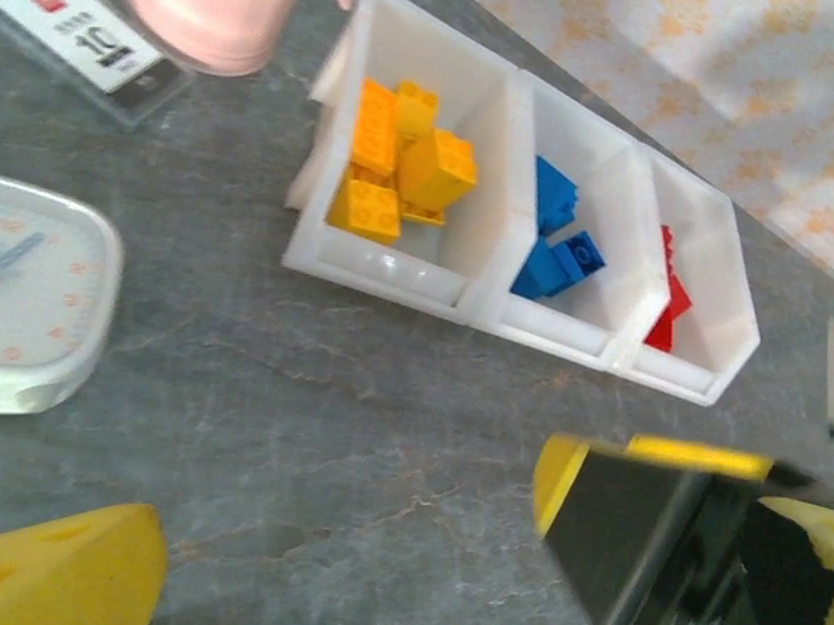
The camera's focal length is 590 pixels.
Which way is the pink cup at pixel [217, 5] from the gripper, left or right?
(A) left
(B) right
A
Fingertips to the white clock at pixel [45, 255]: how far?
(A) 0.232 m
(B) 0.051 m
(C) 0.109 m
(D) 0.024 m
A
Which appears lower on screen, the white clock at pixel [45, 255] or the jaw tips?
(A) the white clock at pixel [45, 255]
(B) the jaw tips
B
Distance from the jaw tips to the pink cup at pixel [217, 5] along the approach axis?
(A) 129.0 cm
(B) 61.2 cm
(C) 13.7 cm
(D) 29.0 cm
D
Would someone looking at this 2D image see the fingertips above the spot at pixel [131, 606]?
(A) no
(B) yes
B
